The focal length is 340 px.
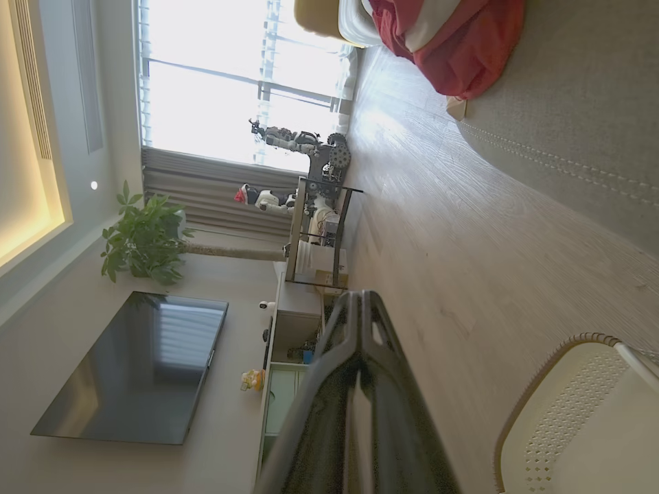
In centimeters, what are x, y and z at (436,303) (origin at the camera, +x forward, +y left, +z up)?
(109.7, -35.0, -18.7)

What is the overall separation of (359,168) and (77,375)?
2.425 m

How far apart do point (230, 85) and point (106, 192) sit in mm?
1817

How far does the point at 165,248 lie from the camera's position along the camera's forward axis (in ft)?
11.671

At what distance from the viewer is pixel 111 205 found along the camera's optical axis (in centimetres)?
407.5

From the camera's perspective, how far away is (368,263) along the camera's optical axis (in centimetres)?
204.4

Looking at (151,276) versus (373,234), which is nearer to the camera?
(373,234)

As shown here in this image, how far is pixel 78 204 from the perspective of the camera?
3547mm

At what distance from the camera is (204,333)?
2.634 m

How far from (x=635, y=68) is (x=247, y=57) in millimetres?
4058

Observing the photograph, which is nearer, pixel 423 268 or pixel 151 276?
pixel 423 268

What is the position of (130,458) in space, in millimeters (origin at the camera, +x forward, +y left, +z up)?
(1899, 1070, -1141)

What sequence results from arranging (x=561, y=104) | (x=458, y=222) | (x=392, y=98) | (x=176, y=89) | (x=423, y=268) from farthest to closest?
(x=176, y=89)
(x=392, y=98)
(x=423, y=268)
(x=458, y=222)
(x=561, y=104)

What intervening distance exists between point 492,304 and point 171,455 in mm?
1950

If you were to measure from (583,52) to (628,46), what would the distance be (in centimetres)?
2.9

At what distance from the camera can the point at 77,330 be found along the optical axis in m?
2.706

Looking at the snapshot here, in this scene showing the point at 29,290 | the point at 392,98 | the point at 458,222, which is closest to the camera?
the point at 458,222

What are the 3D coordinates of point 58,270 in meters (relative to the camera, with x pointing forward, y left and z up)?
(3.154, 2.372, -0.209)

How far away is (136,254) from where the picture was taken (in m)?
3.474

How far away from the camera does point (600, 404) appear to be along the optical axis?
0.409 metres

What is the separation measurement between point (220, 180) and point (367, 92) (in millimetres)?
2050

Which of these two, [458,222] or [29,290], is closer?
[458,222]

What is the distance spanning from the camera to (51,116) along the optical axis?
300.4cm
